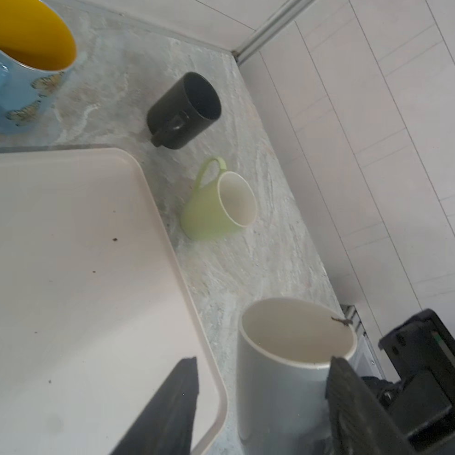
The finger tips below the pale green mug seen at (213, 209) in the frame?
Yes.
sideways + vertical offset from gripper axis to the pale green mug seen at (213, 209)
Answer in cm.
Left by 6.4 cm and down by 12.1 cm.
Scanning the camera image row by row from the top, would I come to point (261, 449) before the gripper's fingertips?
No.
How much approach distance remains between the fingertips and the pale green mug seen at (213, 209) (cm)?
31.8 cm.
